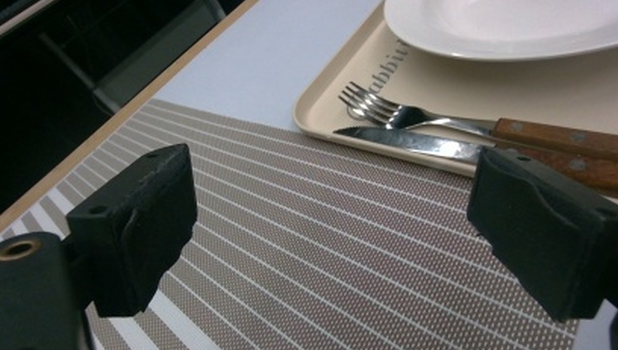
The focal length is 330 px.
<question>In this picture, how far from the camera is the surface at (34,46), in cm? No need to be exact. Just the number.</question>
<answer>132</answer>
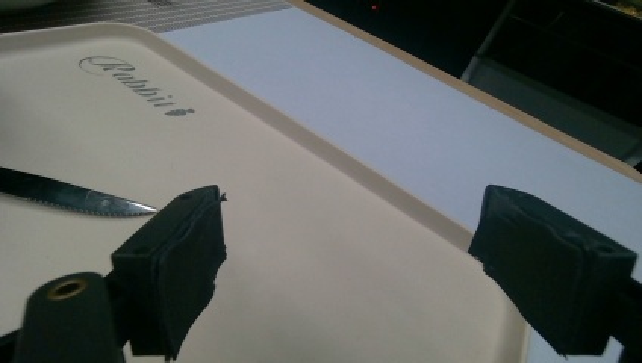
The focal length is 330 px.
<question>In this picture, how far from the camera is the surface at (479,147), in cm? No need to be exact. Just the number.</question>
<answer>32</answer>
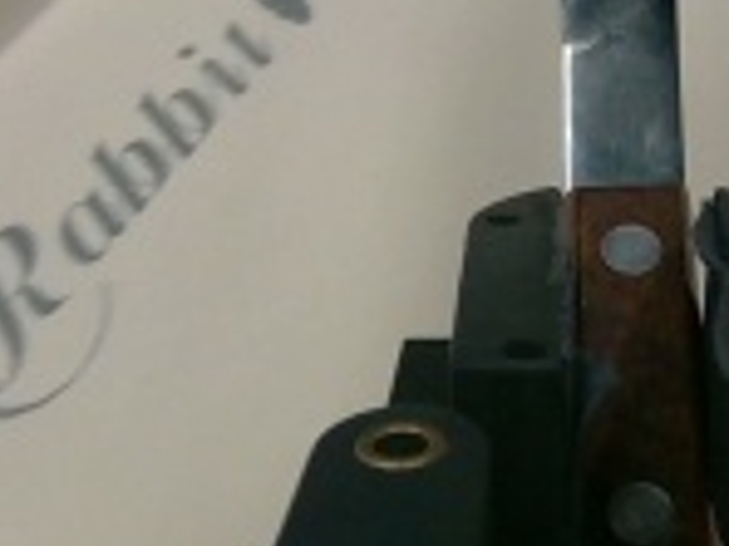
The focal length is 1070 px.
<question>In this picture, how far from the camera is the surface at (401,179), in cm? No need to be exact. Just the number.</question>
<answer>19</answer>
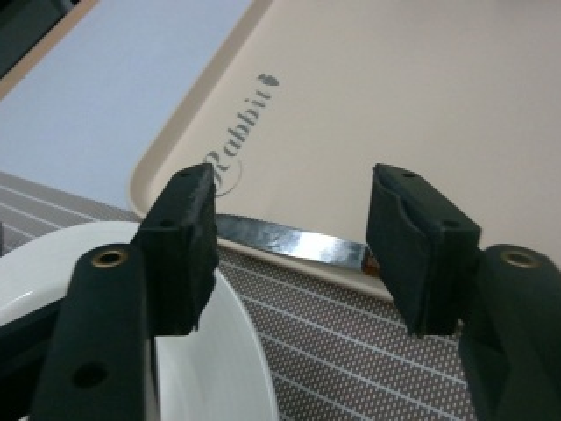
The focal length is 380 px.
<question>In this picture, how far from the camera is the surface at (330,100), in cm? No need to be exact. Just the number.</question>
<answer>23</answer>
